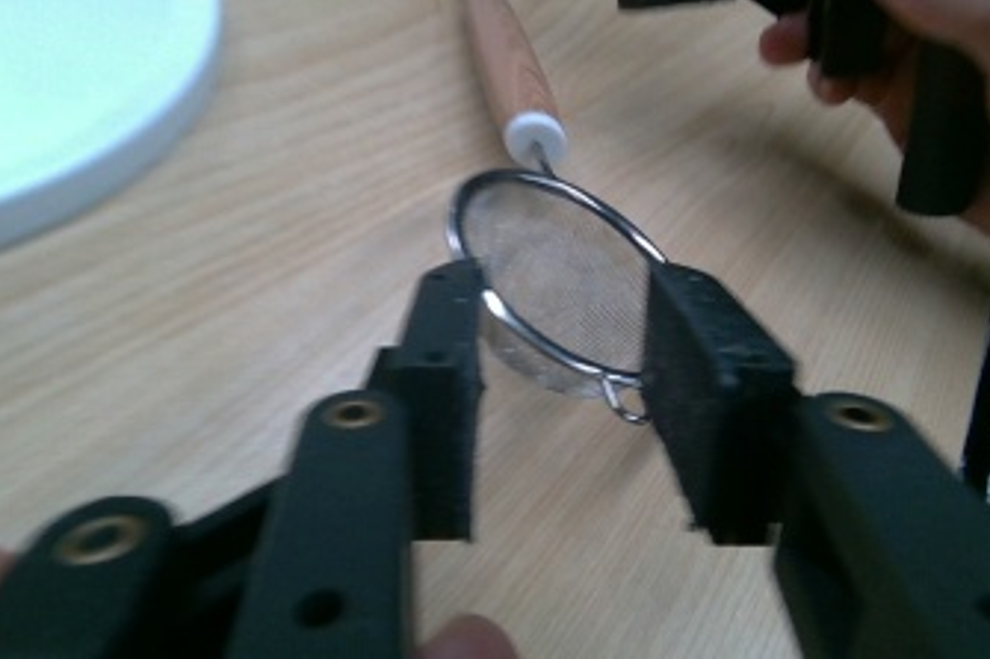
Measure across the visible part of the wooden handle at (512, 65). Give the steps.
Physical size ≈ 1.8 cm
Edge pixels: (482, 76), (535, 58)
Apparent size = √((535 − 482)² + (76 − 58)²) = 56 px
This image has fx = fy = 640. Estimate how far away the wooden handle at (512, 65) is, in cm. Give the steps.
Distance = focal length × physical size / apparent size = 640 × 1.8 / 56 = 20.6 cm
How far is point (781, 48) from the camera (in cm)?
22.4
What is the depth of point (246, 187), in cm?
17.4
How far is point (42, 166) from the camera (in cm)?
14.5
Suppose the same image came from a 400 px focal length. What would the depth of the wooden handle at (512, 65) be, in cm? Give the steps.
Distance = focal length × physical size / apparent size = 400 × 1.8 / 56 = 12.9 cm
